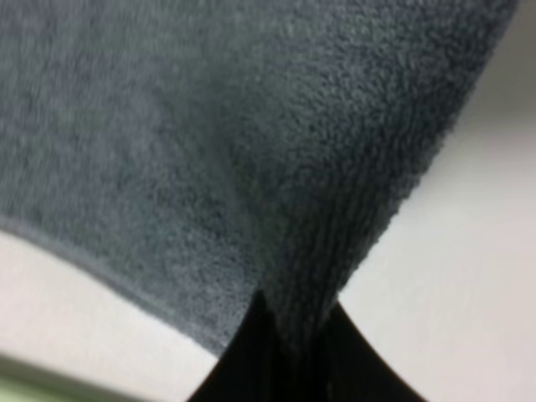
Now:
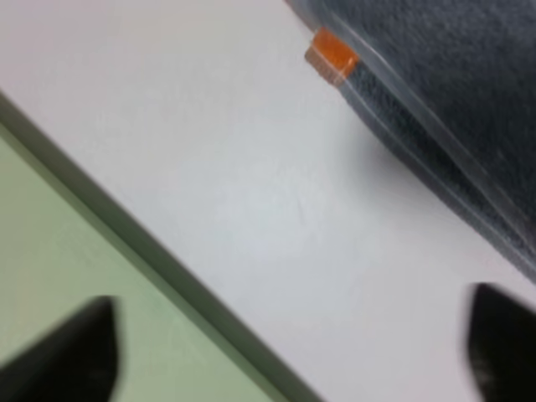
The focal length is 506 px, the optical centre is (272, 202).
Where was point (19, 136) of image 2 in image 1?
out of view
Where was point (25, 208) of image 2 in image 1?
out of view
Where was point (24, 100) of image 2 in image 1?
out of view
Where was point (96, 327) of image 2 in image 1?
on the gripper
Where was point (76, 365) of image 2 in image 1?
on the gripper
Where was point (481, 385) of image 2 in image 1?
on the gripper
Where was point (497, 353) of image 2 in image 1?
on the gripper
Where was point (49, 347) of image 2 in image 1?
on the gripper
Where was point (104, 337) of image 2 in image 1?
on the gripper
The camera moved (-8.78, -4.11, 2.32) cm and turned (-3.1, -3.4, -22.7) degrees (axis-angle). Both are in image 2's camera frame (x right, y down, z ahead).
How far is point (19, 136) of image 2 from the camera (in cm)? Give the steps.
Match in image 1: out of view, so can't triangulate
Depth by eye ≈ 26.8 cm
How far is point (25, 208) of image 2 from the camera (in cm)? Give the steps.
Match in image 1: out of view, so can't triangulate
Depth by eye ≈ 27.1 cm
